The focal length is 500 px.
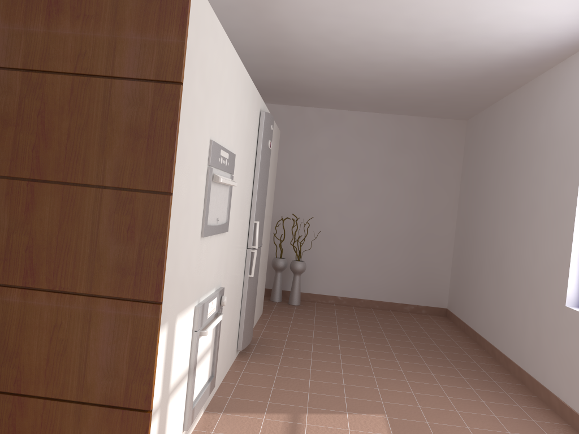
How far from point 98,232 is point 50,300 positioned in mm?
311

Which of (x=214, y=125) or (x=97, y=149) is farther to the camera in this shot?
(x=214, y=125)

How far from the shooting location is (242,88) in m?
2.99

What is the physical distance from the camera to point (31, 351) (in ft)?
6.09

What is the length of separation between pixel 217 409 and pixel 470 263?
3.73m

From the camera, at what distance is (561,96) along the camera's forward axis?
12.4 ft

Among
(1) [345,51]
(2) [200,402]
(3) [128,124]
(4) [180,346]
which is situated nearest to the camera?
(3) [128,124]

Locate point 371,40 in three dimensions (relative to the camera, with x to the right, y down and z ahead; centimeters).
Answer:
(62, -133, 376)

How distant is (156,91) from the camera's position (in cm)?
181

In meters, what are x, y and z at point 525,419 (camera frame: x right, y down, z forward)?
(1.50, 1.28, 3.18)

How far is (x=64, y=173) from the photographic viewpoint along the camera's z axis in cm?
184

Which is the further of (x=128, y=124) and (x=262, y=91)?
(x=262, y=91)

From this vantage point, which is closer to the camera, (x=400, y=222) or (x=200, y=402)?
(x=200, y=402)

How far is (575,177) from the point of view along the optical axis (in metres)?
3.43

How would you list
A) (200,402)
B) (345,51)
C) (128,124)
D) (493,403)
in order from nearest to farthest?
(128,124) < (200,402) < (493,403) < (345,51)

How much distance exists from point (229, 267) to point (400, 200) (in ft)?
12.3

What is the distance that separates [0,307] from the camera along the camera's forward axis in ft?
6.11

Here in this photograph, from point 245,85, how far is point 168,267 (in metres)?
1.57

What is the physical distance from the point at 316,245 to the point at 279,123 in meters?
1.66

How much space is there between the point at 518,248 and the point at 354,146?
2.69 meters

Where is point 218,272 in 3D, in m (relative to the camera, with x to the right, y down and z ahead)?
(-0.40, 0.31, 2.83)

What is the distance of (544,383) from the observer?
11.7ft

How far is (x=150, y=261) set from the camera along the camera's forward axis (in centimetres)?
182
